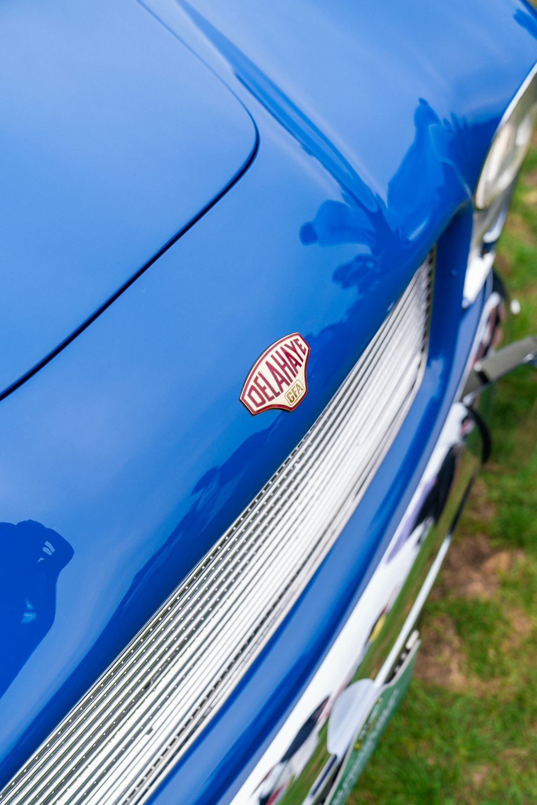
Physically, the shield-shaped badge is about 2.7 inches in length.
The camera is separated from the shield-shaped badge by 32.8 inches.
